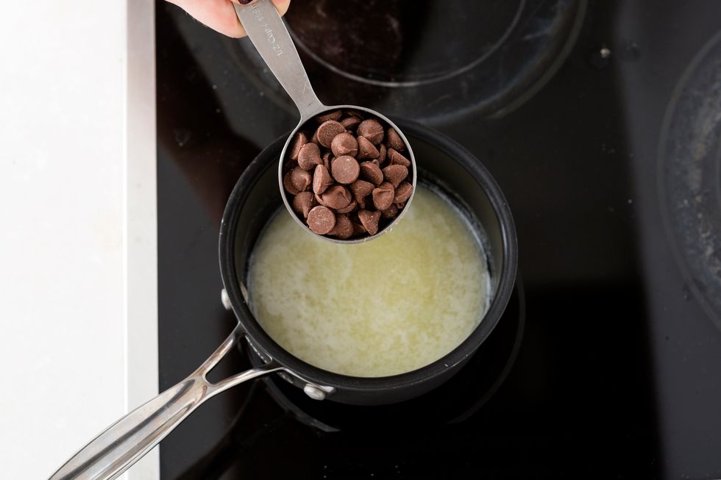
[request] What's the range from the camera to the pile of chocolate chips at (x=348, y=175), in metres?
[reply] 0.552 metres
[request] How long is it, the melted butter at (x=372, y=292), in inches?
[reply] 5.6 inches
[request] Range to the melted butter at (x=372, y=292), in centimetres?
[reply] 60.7 centimetres
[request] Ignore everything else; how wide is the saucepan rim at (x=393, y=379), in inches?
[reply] 6.2 inches
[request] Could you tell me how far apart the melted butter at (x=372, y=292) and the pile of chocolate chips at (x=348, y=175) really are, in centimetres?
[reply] 8.7 centimetres
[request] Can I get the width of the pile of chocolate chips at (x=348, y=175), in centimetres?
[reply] 7.0 centimetres
